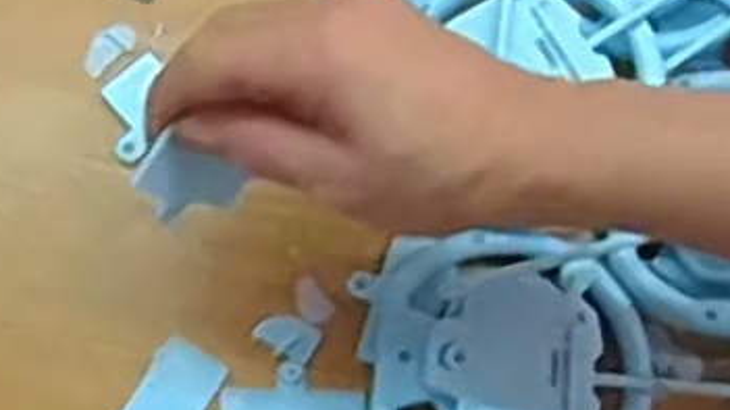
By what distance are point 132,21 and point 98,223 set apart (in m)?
0.083

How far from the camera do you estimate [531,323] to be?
1.638ft

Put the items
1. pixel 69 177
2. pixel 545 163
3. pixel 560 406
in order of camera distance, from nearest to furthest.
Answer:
pixel 545 163
pixel 560 406
pixel 69 177

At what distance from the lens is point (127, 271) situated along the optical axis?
1.739 ft

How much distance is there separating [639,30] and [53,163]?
23.2 cm

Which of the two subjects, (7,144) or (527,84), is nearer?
(527,84)

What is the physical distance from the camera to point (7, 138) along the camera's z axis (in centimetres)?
54.7

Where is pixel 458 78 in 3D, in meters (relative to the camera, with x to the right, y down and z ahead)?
(0.027, -0.036, 0.401)

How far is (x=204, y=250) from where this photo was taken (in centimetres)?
53.4

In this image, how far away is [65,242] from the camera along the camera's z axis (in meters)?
0.534

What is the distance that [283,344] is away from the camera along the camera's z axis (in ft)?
1.693

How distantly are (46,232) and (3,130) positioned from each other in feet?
0.154

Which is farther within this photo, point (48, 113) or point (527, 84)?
point (48, 113)

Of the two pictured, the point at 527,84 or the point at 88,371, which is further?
the point at 88,371

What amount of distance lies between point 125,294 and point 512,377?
0.150m

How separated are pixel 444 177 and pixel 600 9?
16.9cm

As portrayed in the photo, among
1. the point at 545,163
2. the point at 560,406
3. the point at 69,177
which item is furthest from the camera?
the point at 69,177

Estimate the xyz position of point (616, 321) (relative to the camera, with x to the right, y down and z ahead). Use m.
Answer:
(0.094, 0.043, 0.521)

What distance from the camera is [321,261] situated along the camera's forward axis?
1.734ft

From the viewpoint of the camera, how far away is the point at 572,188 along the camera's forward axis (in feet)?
1.280

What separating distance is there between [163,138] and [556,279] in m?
0.167

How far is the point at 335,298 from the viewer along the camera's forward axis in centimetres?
52.6

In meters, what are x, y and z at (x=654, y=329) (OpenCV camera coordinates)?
(0.109, 0.047, 0.528)
